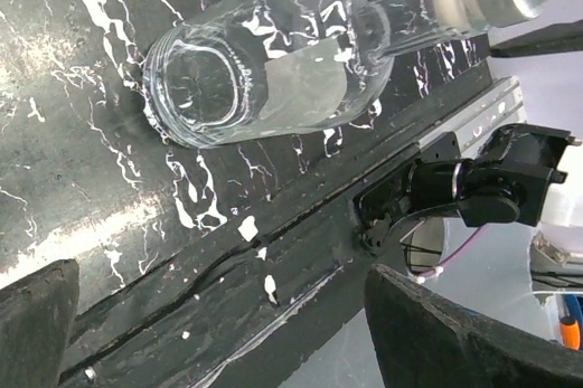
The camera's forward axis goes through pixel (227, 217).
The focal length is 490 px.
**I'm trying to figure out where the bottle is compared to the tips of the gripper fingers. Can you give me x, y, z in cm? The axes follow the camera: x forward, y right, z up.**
(9.9, 2.4, 9.5)

